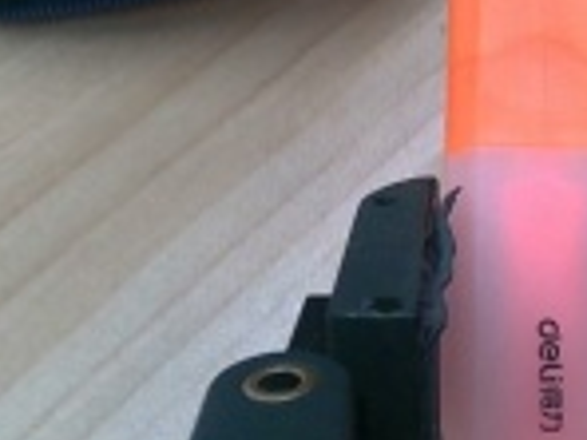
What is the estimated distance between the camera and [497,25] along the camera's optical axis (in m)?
0.097

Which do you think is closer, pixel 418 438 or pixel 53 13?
pixel 418 438

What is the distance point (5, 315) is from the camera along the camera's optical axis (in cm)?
14.8

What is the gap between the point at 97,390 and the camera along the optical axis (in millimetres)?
140

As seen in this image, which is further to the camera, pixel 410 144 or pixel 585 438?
pixel 410 144

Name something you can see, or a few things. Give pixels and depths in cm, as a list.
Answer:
- highlighter [545,283]: 8.6 cm

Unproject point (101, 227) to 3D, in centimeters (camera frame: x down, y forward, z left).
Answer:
(0.2, 15.2, 3.0)

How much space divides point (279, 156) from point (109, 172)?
0.094ft

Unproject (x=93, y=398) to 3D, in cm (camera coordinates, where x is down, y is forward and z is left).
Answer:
(2.7, 13.9, 2.9)

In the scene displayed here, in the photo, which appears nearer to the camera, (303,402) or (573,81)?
(303,402)

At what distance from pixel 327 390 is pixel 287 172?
83 millimetres

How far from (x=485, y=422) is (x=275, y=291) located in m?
0.064

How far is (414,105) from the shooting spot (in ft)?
0.504

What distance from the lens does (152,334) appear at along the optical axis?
0.142 m

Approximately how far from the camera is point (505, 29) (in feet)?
0.318

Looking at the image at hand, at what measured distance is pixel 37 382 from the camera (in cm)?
14.2

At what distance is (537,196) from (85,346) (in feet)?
0.270

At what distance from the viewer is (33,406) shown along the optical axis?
5.53 inches
